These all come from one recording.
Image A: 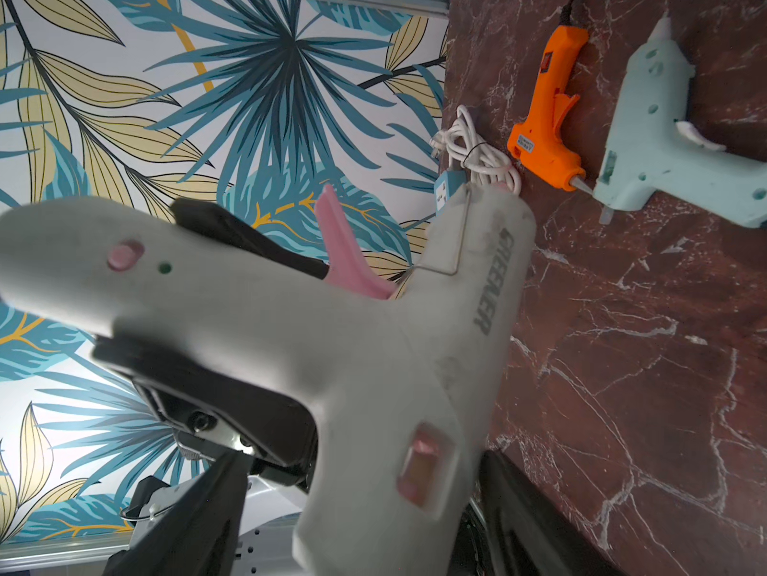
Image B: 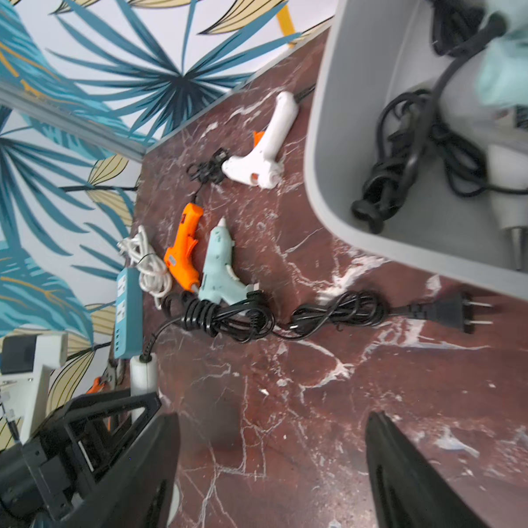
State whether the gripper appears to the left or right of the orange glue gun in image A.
Left.
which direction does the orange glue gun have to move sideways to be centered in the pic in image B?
Right.
